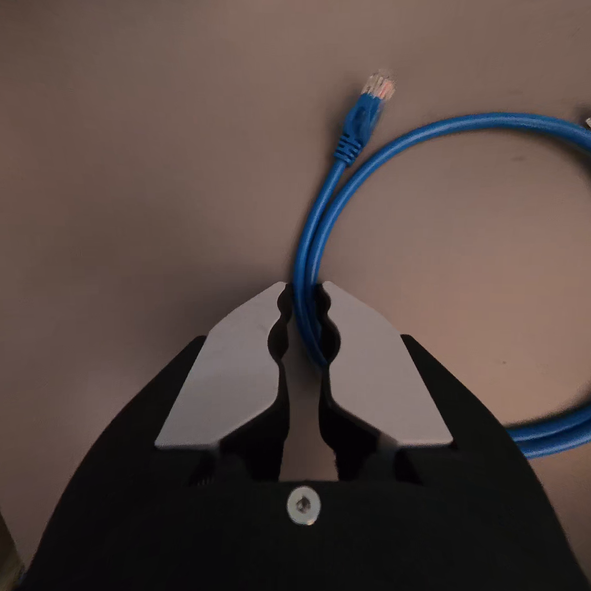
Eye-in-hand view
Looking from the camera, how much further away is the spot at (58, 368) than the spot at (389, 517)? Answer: 118 mm
